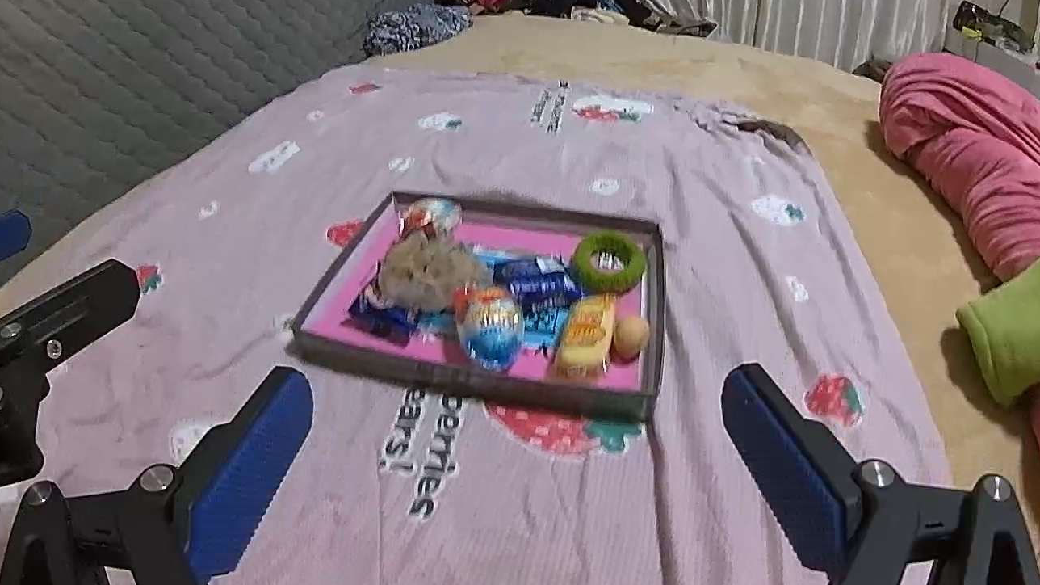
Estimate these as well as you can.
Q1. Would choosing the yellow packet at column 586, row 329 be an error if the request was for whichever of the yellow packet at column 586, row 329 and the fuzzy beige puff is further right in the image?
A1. no

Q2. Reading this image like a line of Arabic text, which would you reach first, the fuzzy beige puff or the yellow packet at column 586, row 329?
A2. the yellow packet

